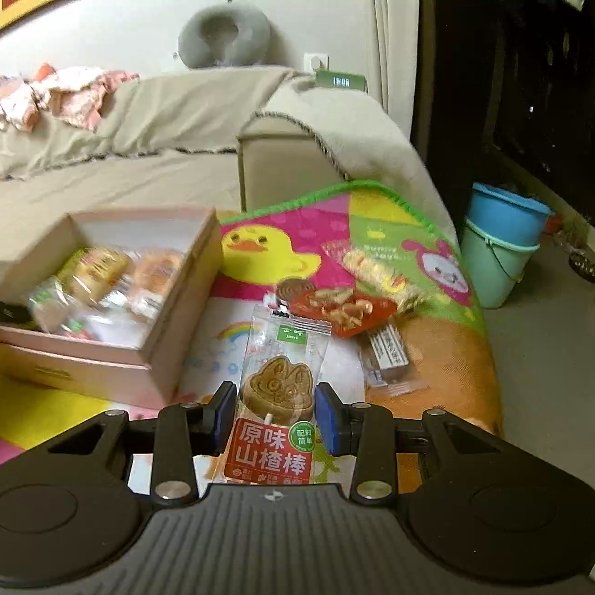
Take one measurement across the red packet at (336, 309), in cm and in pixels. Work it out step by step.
True span: about 7.9 cm
Edge pixels: (295, 297), (381, 323)
Apparent span = sqrt((381 - 295)^2 + (323 - 297)^2) = 90 px
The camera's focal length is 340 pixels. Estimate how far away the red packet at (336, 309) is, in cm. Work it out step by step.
Depth = focal length * true span / apparent span = 340 * 7.9 / 90 = 29.8 cm
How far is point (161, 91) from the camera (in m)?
0.894
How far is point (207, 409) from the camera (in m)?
0.101
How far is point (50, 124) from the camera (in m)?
0.946
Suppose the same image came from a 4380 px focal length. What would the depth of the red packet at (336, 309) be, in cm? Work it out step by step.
Depth = focal length * true span / apparent span = 4380 * 7.9 / 90 = 384.5 cm
